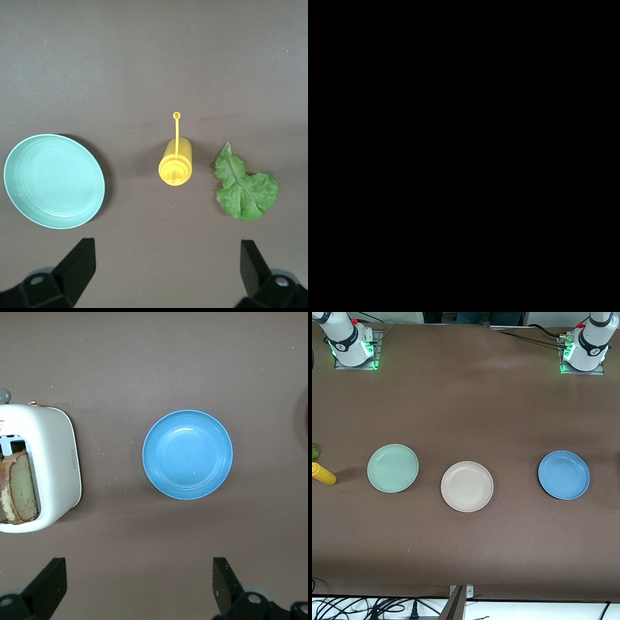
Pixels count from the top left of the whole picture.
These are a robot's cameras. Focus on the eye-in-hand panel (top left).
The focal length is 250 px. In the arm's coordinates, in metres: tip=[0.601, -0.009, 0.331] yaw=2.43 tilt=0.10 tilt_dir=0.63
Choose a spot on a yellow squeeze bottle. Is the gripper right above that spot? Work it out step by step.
Yellow squeeze bottle: pixel (174, 163)
Going straight down, the gripper lands at: (180, 170)
Gap right in the picture ≈ -0.008 m
Gap up in the picture ≈ 0.009 m
Picture right, in the arm's axes = (cos(yaw), sin(yaw)) = (cos(2.43), sin(2.43)) = (-0.757, 0.653)
Picture up, in the arm's axes = (-sin(yaw), cos(yaw)) = (-0.653, -0.757)
Move = gap right · picture right + gap up · picture up = -0.008 · (-0.757, 0.653) + 0.009 · (-0.653, -0.757) = (0.000, -0.012) m
Target = tip + move = (0.601, -0.009) + (0.000, -0.012) = (0.601, -0.021) m
Distance to move = √(0.000² + (-0.012)²) = 0.012 m
Lined up (within 0.02 m)? 0.012 < 0.02, so yes
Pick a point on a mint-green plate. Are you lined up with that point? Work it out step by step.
Mint-green plate: pixel (55, 181)
Going straight down, the gripper lands at: (180, 170)
Gap right in the picture ≈ -0.260 m
Gap up in the picture ≈ -0.064 m
Picture right, in the arm's axes = (cos(yaw), sin(yaw)) = (cos(2.43), sin(2.43)) = (-0.757, 0.653)
Picture up, in the arm's axes = (-sin(yaw), cos(yaw)) = (-0.653, -0.757)
Move = gap right · picture right + gap up · picture up = -0.260 · (-0.757, 0.653) + (-0.064) · (-0.653, -0.757) = (0.239, -0.121) m
Target = tip + move = (0.601, -0.009) + (0.239, -0.121) = (0.840, -0.130) m
Distance to move = √(0.239² + (-0.121)²) = 0.268 m
Lined up (within 0.02 m)? 0.268 ≥ 0.02, so no
